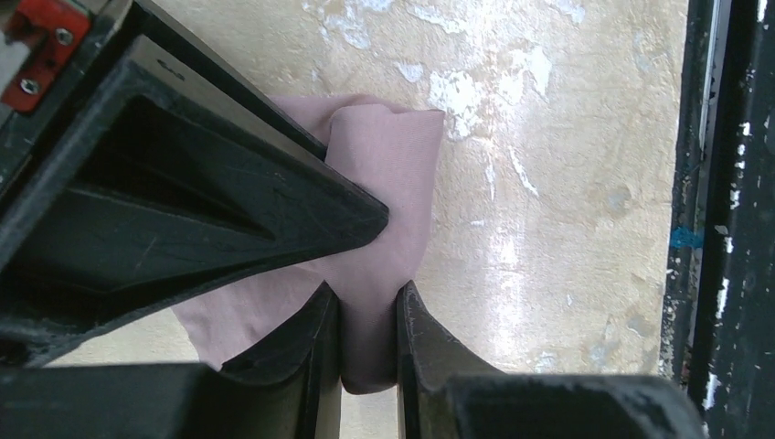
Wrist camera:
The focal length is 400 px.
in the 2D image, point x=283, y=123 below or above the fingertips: above
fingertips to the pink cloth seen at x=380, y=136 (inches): 2.3
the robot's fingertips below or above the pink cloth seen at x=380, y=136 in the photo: below
